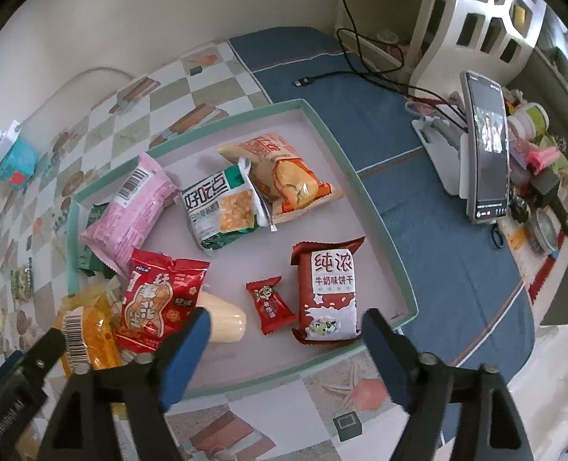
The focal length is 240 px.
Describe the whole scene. A shallow tray with a green rim sits on a table and holds several colorful snack packets. A phone on a stand, a black cable and assorted small items are to the right. Black gripper parts reach in from the bottom of the view.
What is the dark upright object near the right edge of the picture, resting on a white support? A smartphone
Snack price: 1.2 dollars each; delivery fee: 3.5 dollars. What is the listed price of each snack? Each snack is listed at 1.2 dollars.
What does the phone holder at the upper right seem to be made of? It seems to be made of white plastic.
From this vantage point, how far off is the stand @ x=440, y=157 in inches? Leave out the unit. 9.1
